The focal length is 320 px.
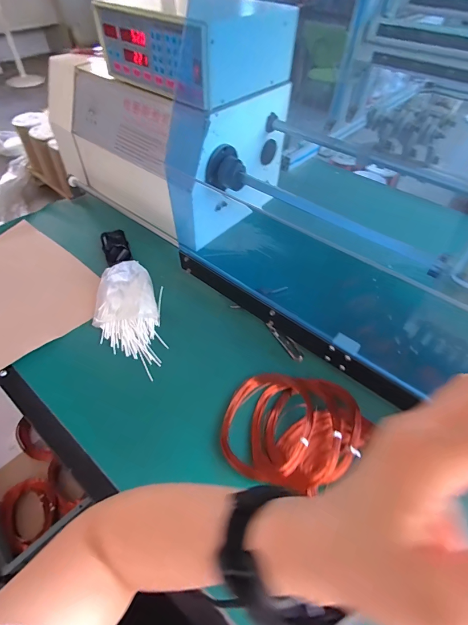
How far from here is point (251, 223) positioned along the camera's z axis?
77.6cm

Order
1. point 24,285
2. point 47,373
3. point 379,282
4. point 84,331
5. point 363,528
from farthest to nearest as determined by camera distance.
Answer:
point 24,285 > point 379,282 > point 84,331 > point 47,373 > point 363,528

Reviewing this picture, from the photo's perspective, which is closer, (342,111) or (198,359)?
(198,359)

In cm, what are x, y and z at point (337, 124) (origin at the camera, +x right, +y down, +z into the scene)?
(34.1, -62.1, 107.8)

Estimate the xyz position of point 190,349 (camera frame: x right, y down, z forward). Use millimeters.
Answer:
(-76, 64, 561)

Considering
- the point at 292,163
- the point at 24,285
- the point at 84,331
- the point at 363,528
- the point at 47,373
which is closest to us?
the point at 363,528

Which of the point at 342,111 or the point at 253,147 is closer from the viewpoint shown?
the point at 253,147

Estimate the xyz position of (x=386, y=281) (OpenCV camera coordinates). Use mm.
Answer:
(320, -64, 684)

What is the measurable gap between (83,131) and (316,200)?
617mm

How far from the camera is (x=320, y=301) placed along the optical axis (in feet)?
2.06

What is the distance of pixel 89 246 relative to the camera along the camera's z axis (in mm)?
820

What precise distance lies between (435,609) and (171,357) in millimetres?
476

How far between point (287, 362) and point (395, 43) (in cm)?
92.6

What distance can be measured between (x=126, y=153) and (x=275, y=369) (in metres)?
0.58

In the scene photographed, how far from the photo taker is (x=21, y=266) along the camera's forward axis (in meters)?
0.79

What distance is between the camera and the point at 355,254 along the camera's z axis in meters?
0.75

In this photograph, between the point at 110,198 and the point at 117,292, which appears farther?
the point at 110,198

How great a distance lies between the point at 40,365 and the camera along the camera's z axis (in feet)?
1.71

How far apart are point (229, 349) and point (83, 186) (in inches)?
23.72

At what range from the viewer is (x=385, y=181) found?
81.89 inches

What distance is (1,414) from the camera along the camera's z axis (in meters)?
1.08

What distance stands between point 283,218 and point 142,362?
50.1cm

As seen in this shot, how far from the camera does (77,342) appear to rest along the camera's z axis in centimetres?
55.1
